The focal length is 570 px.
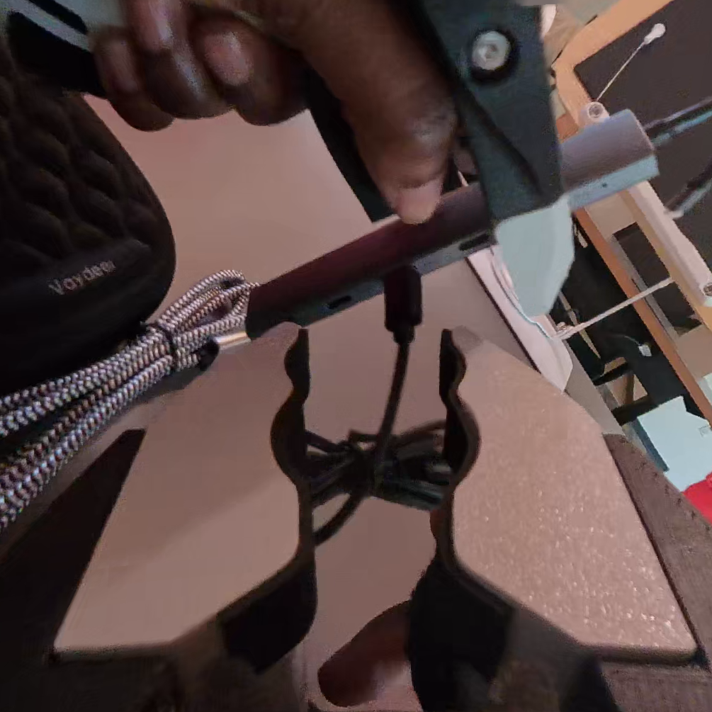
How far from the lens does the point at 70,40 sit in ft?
0.415

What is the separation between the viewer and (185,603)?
0.067 metres

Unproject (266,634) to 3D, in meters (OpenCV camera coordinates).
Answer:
(-0.011, 0.035, 0.070)

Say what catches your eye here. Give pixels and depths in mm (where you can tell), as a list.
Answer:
- hub [358, 262]: 142 mm
- loose coil [381, 467]: 139 mm
- black usb-c cable [402, 299]

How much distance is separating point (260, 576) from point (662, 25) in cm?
60.5

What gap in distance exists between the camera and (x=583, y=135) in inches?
5.52

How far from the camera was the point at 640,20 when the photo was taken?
0.512m

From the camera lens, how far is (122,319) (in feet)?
0.562

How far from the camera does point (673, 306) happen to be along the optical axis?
2297mm

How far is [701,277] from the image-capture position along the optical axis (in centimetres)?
49.0

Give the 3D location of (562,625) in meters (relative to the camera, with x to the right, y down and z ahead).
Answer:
(0.024, 0.031, 0.063)

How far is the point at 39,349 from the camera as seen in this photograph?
0.476ft
